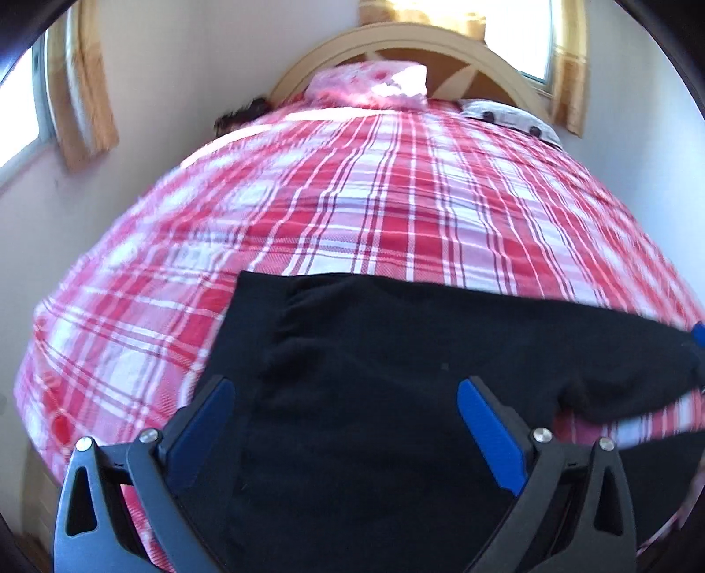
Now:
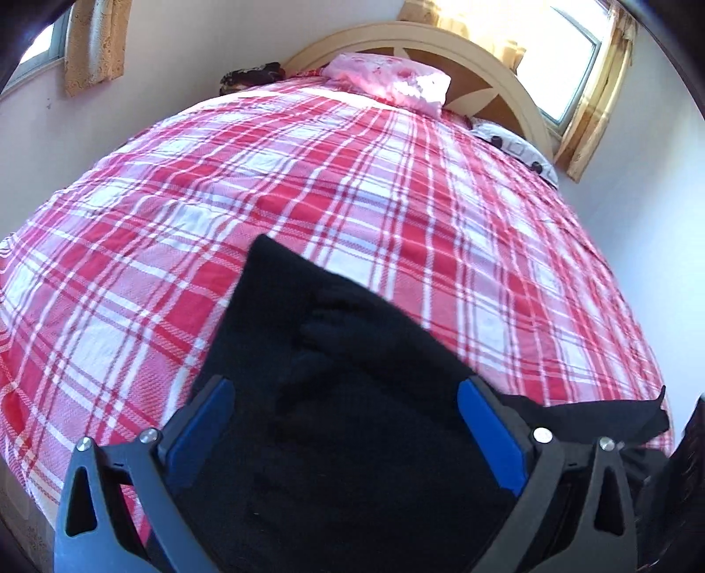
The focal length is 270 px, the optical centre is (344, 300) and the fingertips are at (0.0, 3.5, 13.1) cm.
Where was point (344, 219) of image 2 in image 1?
[325, 227]
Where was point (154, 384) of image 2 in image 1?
[170, 389]
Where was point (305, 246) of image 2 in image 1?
[289, 259]
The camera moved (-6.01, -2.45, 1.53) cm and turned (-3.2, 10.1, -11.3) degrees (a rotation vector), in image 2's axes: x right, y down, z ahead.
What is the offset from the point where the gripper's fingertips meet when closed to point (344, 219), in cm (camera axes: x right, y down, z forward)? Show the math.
Match in image 1: (325, 227)
Lens distortion: small
Corrected for the turn = (325, 227) rotated by (3.2, -10.1, 11.3) degrees = (293, 201)
Parallax in x = 293 - 344 = -51 px
Pixels from centre = 293 - 344 = -51 px
Depth = (focal length · move right - pixels from centre · move ahead) / parallax = (270 · (-6.01) - (-51) · 1.53) / (-51) = (-1622.7 - (-78.03)) / (-51) = -1544.67 / (-51) = 30.3 cm
Right of the camera ≈ 0.0 cm
Down from the camera ≈ -9.3 cm
From the fingertips = (right, down, depth) - fingertips = (0.0, -9.3, 30.3) - (0.0, 3.5, 13.1) = (0.0, -12.8, 17.2) cm
Between the fingers? no
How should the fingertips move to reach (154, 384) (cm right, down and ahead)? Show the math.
Match in image 1: (170, 389)
Lens distortion: too large to triangulate
Depth by eye ≈ 14.4 cm
Right of the camera ≈ -12.9 cm
Down from the camera ≈ 5.7 cm
From the fingertips = (right, down, depth) - fingertips = (-12.9, 5.7, 14.4) - (0.0, 3.5, 13.1) = (-12.9, 2.2, 1.3) cm
Between the fingers? no
